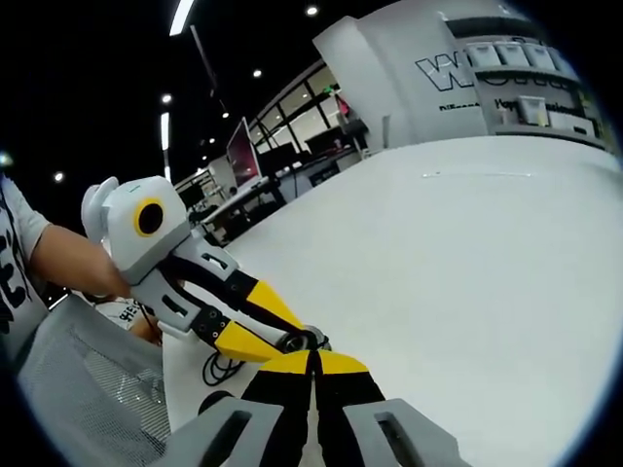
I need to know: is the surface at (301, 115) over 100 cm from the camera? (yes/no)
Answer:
yes
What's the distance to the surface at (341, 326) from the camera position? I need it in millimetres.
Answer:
Close to 164 mm.
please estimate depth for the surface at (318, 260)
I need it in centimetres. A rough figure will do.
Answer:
Maybe 27 cm.
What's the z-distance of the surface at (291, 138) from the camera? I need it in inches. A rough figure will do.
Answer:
146 in, roughly.
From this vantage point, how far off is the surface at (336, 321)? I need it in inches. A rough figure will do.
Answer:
7 in from the camera.
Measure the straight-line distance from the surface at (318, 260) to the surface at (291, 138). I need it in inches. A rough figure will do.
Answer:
My estimate is 162 in.
